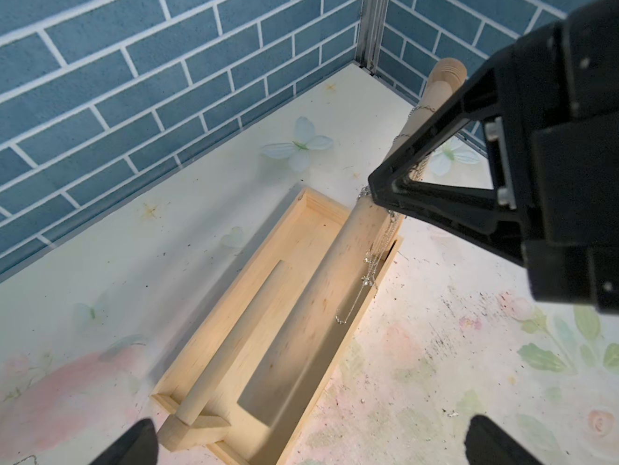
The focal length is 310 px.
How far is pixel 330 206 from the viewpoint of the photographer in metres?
0.43

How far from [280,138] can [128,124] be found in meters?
0.22

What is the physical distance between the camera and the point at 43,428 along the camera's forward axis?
33.6cm

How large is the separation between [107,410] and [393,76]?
0.68 meters

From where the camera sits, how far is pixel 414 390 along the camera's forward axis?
354 mm

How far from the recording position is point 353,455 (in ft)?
1.07

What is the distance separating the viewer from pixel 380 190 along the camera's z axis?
0.17 metres

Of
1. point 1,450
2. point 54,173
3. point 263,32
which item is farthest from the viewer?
point 263,32

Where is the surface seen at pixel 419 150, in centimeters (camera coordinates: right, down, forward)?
(5.0, -3.4, 14.3)

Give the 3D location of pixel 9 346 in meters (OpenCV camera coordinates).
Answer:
(-0.361, 0.128, 0.376)

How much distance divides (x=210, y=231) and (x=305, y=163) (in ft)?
0.57

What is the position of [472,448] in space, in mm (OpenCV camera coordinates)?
(45, 56, 85)

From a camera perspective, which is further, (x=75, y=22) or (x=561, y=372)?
(x=561, y=372)

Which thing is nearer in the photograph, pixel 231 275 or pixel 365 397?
pixel 365 397

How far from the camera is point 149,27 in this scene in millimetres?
371

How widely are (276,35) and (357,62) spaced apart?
8.35 inches

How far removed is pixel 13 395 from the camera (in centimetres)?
35.1

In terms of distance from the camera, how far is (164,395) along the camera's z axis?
333mm

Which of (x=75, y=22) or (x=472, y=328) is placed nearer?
(x=75, y=22)

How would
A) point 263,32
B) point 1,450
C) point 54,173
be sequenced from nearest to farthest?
1. point 1,450
2. point 54,173
3. point 263,32

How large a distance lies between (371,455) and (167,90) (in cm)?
48.7

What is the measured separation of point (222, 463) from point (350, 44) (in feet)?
2.14

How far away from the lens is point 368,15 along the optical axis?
1.890 feet
